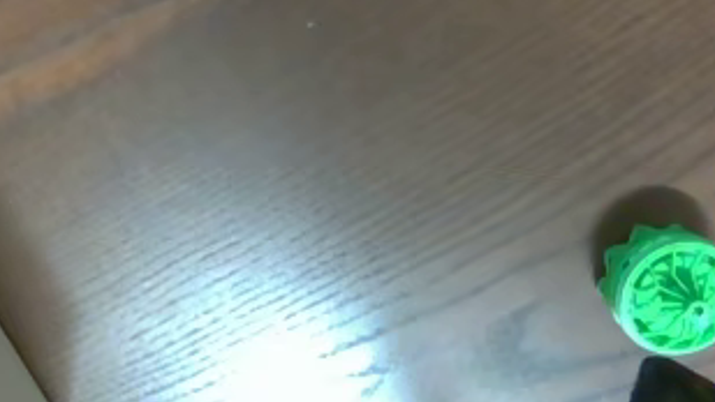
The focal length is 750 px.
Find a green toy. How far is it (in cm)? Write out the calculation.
Location: (672, 280)
Endpoints: (626, 332), (714, 243)
Apparent size = sqrt((714 - 626)**2 + (332 - 243)**2) = 125 px
True size ~ 5.1 cm
Distance from the camera = focal length * true size / apparent size = 750 * 5.1 / 125 = 30.6 cm
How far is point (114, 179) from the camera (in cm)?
32.6
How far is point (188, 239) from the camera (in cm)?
33.1
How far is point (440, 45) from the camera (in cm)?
31.3
